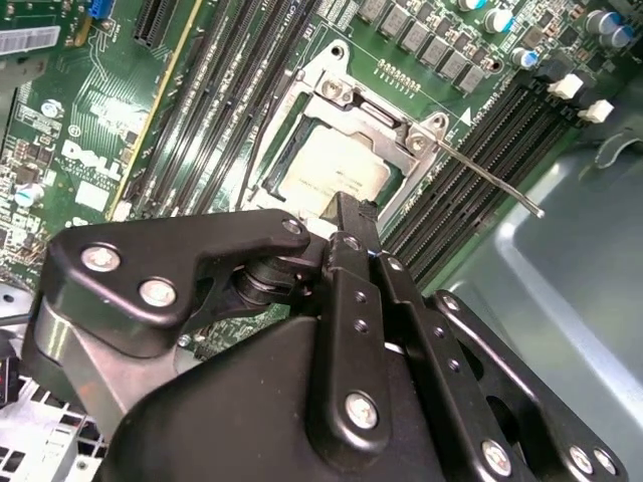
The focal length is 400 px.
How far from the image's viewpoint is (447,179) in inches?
7.60

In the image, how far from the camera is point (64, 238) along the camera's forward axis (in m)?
0.068

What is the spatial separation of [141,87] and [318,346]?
145 mm

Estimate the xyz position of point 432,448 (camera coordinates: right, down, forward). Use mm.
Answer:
(20, 38, 72)

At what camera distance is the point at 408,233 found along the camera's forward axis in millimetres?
210

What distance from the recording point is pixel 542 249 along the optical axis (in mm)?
187

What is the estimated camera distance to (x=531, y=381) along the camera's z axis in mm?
101

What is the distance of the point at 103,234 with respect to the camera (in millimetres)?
74

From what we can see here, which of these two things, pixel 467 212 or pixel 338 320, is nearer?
pixel 338 320

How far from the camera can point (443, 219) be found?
20.8 centimetres

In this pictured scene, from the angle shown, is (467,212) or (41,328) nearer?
(41,328)

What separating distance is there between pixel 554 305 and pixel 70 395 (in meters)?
0.172

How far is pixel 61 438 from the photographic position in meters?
0.227

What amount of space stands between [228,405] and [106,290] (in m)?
0.027

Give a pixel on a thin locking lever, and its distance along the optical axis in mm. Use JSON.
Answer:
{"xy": [491, 181], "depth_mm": 193}

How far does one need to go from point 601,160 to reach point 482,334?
0.117 m

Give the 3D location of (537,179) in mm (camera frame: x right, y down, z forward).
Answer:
(110, -30, 200)

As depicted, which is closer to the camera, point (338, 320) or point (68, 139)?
point (338, 320)
